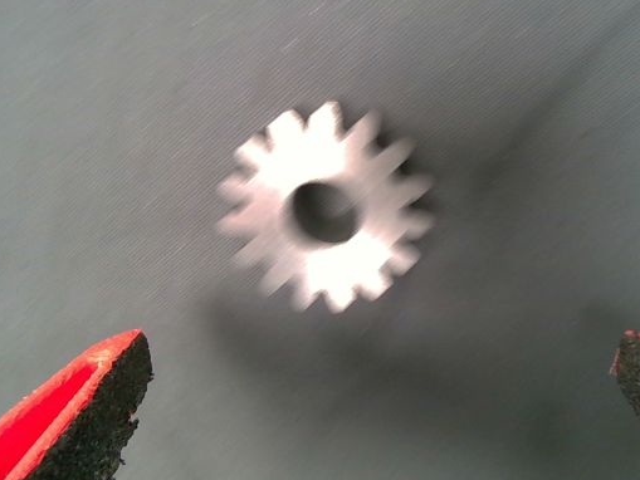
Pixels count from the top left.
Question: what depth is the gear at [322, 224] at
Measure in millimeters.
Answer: 122 mm

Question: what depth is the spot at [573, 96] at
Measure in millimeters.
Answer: 107 mm

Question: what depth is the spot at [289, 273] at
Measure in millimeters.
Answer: 124 mm

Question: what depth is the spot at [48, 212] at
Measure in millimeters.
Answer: 134 mm

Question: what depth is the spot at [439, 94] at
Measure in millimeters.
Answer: 111 mm

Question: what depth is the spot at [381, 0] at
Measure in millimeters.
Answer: 107 mm

